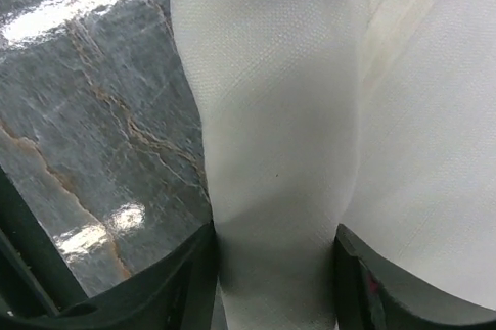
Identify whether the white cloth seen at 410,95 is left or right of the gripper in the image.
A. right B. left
A.
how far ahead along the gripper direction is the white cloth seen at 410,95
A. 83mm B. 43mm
B.
